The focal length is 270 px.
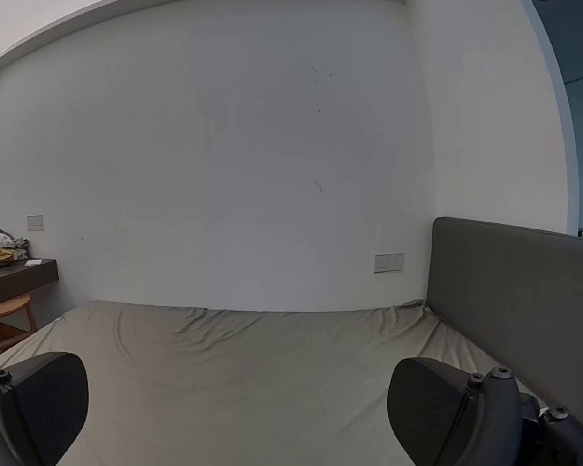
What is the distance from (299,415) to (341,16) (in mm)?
1865

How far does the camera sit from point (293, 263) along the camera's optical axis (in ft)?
4.46

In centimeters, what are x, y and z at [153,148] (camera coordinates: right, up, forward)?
(-71.4, 45.3, 122.7)

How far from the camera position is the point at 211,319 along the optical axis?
4.071 feet

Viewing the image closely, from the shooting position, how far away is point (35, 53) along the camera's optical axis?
1.01 metres

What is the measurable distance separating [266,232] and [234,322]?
476 mm

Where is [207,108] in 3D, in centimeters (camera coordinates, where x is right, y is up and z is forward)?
(-41.6, 64.5, 122.8)

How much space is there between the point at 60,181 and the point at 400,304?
2160 mm

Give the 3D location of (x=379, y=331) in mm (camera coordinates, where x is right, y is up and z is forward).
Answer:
(418, -450, 1161)

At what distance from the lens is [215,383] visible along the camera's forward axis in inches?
30.31

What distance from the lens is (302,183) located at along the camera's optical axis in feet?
4.31

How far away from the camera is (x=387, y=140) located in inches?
51.91

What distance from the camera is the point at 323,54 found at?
1.24 metres

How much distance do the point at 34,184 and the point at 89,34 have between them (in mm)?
1098

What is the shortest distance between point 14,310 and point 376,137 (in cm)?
206.1

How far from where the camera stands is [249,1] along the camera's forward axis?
115.8 cm

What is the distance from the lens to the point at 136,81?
1165mm

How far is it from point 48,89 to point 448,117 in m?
2.46
